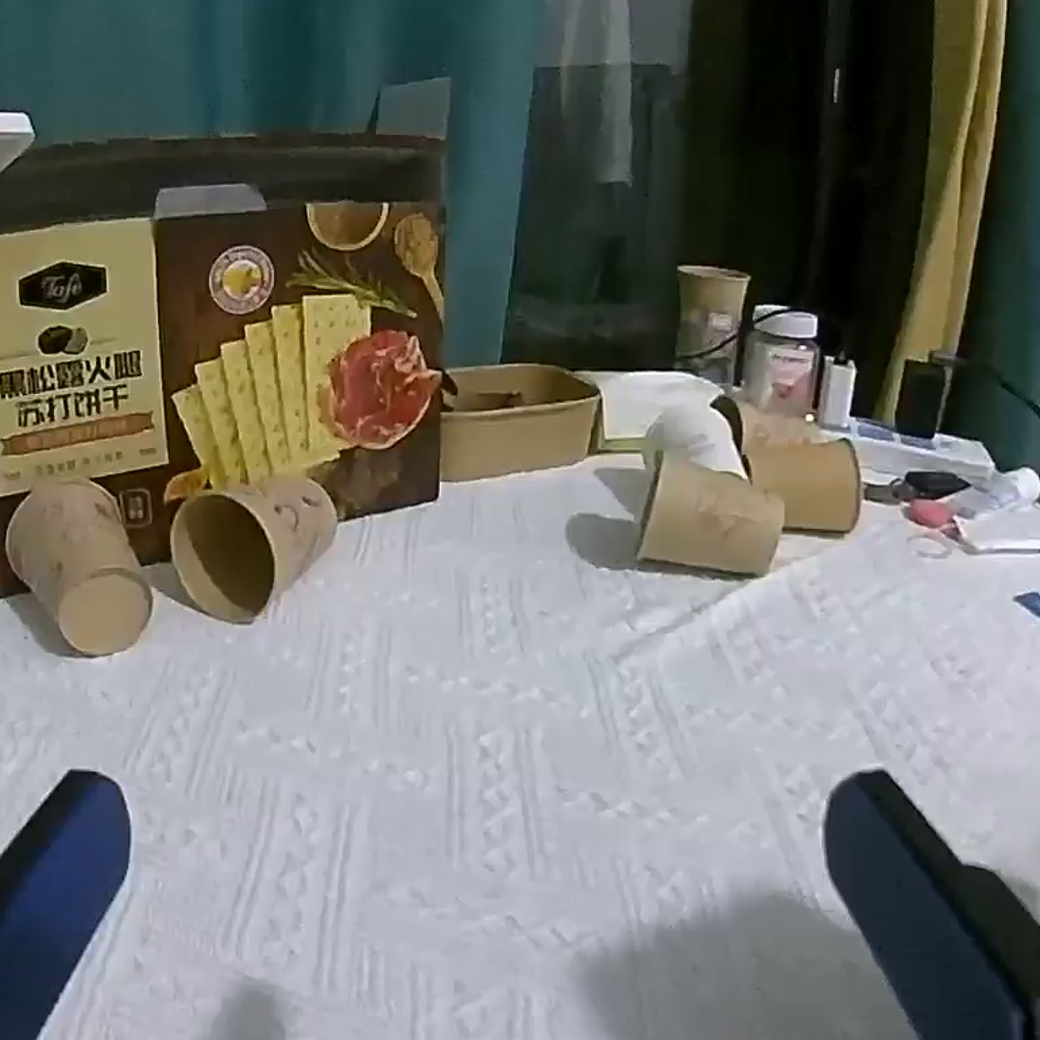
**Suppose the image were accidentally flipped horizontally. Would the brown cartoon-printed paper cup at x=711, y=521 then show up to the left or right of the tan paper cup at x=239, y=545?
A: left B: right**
A

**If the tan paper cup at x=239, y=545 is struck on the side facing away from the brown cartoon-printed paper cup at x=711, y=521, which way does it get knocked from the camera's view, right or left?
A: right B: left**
A

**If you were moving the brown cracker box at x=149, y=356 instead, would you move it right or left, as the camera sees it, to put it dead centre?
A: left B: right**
B

